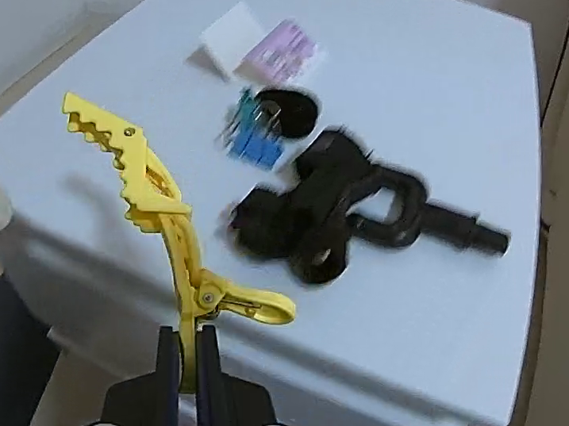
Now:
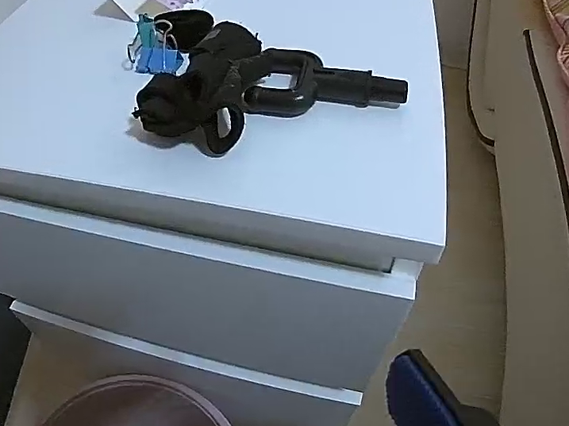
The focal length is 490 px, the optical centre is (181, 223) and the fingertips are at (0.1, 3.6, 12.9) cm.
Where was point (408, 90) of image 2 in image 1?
[508, 244]
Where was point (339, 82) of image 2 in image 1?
[443, 224]
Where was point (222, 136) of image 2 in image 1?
[317, 264]
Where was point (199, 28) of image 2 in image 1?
[304, 120]
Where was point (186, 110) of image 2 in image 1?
[288, 238]
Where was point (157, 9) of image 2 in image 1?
[259, 79]
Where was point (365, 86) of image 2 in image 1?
[468, 233]
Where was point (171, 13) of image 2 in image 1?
[274, 90]
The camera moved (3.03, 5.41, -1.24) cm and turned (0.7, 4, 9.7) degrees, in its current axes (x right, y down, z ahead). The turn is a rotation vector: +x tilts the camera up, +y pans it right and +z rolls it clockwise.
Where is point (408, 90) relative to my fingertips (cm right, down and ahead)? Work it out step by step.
In image 1: (508, 244)
Lens distortion: too large to triangulate
Depth by eye ≈ 22.1 cm
Right of the camera ≈ 11.4 cm
Down from the camera ≈ -6.7 cm
Offset = (right, down, depth) − fingertips = (11.4, -6.7, 22.1) − (0.1, 3.6, 12.9) = (11.3, -10.3, 9.2) cm
If I closed now, would that point be between the fingertips? no
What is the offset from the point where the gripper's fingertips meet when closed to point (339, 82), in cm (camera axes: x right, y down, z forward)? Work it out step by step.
In image 1: (443, 224)
Lens distortion: noticeable, but triangulation still works here
Without the rotation = (443, 224) rotated by (-0.7, -4, -9.7) degrees = (398, 190)
Shift in y = 190 − 82 = 108 px
Pixels from centre = 190 − 223 = -33 px
Depth = (focal length × move down − pixels from centre × move ahead) / shift = (490 × 5.41 − (-33) × (-1.24)) / 108 = (2650.9 − 40.92) / 108 = 2609.98 / 108 = 24.2 cm
Right of the camera ≈ 8.4 cm
Down from the camera ≈ -7.4 cm
Offset = (right, down, depth) − fingertips = (8.4, -7.4, 24.2) − (0.1, 3.6, 12.9) = (8.3, -11.0, 11.3) cm
If I closed now, would that point be between the fingertips? no
